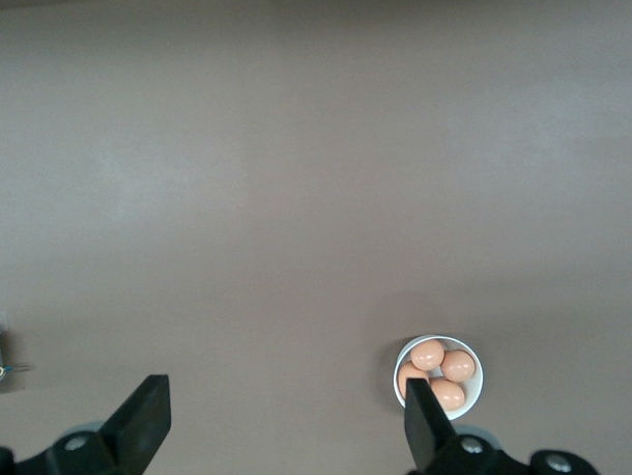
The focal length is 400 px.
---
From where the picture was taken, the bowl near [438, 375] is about 21.2 in away.
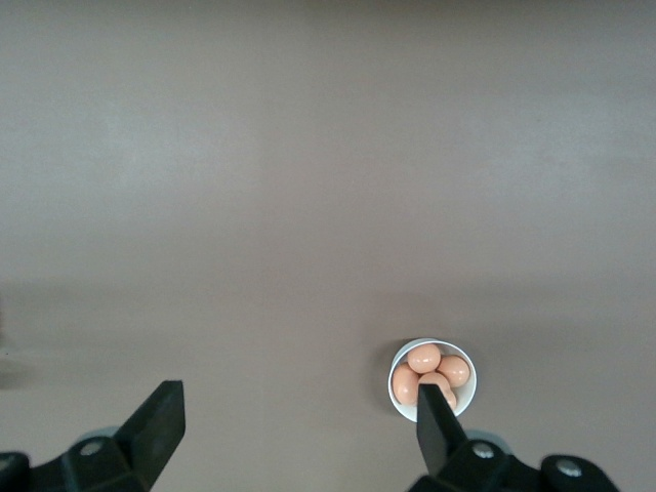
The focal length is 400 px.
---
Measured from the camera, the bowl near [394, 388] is 20.9 in away.
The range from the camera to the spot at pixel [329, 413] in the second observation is 22.7 in.
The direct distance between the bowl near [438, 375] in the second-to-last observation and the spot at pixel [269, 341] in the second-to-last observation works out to 9.4 in.
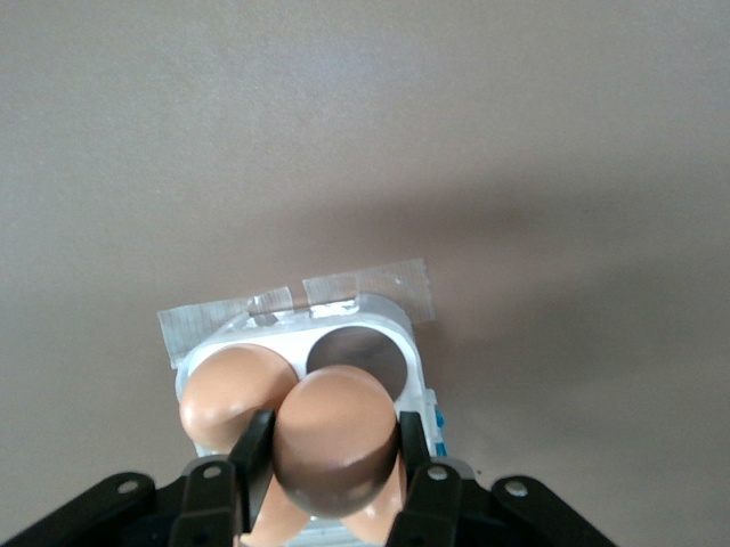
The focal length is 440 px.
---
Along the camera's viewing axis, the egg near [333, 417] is 5.3 in out.
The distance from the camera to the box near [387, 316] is 7.2 in.
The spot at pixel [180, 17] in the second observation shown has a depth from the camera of 20.1 in.
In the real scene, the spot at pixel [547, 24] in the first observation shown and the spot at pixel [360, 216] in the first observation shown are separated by 14.0 in, point to point.
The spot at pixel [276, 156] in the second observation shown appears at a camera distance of 20.9 in.
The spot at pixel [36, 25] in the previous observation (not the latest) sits 20.1 in from the camera.
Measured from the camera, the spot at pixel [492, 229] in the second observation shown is 21.4 in away.
